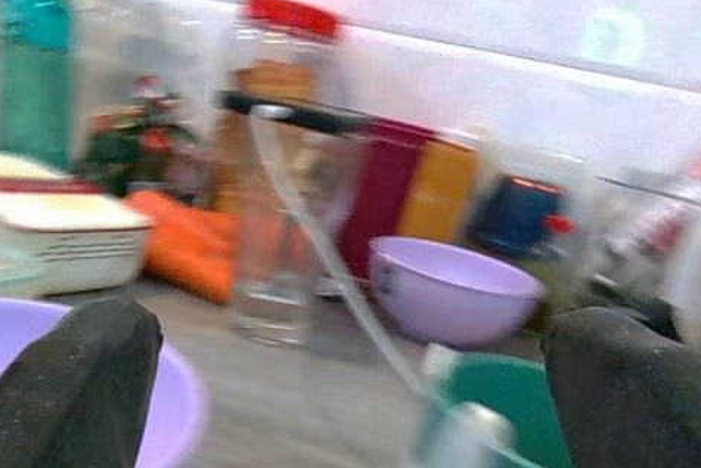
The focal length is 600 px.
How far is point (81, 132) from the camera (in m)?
0.631
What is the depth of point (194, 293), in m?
0.493
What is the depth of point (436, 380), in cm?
19.6
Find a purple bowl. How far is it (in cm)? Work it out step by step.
Location: (455, 297)
Endpoints: (371, 278), (530, 313)
Span in the image = √((530 − 371)² + (313 − 278)²) = 163 px
Real span ≈ 13.0 cm
Depth = focal length × real span ÷ span in the image = 600 × 13.0 ÷ 163 = 47.9 cm
